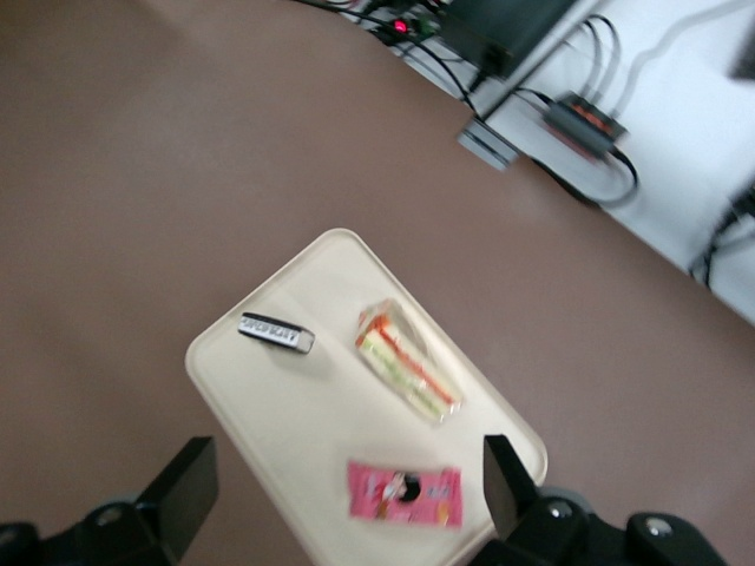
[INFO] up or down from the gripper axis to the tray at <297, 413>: down
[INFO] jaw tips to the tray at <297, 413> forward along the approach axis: 0.36 meters
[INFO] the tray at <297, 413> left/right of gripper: left
